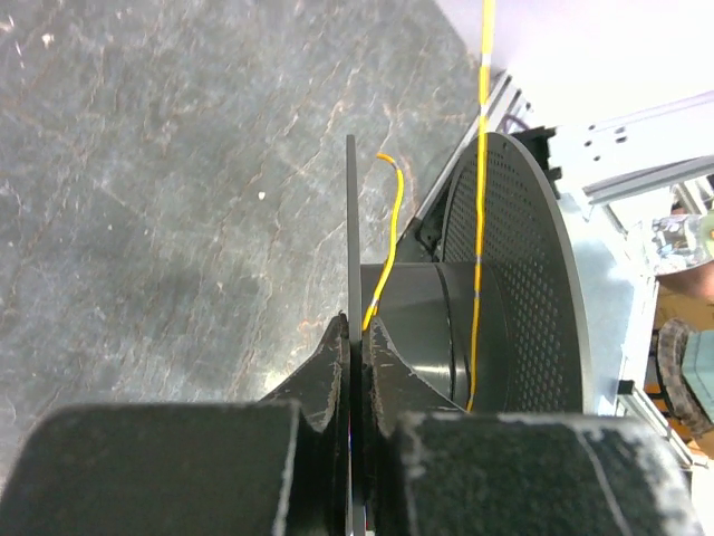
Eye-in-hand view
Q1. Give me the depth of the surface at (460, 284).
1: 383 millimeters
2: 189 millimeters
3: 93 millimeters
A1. 2

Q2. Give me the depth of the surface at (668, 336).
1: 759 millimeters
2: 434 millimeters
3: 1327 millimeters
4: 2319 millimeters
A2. 3

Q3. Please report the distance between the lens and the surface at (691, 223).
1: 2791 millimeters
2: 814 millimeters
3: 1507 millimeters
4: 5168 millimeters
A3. 2

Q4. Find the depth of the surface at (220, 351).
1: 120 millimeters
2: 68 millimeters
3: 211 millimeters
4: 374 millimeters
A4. 4

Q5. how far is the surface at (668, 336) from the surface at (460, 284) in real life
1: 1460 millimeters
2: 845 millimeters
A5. 1

